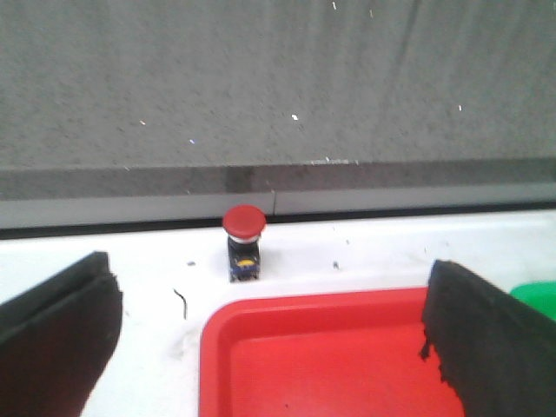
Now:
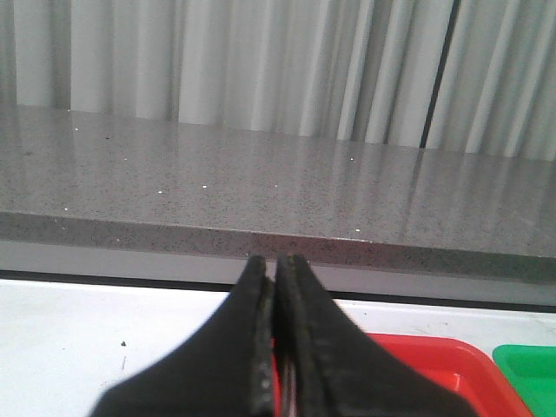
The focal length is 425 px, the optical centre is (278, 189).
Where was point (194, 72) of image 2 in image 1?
out of view
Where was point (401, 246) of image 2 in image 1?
[397, 162]
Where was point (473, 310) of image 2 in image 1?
[479, 218]
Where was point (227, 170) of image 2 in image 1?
[159, 45]
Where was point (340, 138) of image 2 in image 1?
out of view
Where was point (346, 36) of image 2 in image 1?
out of view
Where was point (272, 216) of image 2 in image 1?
[222, 131]
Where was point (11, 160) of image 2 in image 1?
out of view
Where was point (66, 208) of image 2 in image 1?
out of view
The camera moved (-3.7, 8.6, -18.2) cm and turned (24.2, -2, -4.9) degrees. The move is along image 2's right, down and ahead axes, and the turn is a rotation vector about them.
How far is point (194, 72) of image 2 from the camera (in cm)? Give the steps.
In image 1: out of view, so can't triangulate
Estimated depth ≈ 113.3 cm
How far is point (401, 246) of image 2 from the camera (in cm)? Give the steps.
In image 1: (397, 162)
Lens distortion: small
With the camera's turn undone = (397, 162) rotated by (-24.2, 2, 4.9) degrees = (416, 361)
Shift in y = 361 − 246 = 115 px
Pixels from centre = 361 − 189 = 172 px
Depth = (focal length × move down − pixels from centre × move ahead) / shift = (425 × 8.6 − 172 × (-18.2)) / 115 = (3655 − (-3130.4)) / 115 = 6785.4 / 115 = 59.0 cm
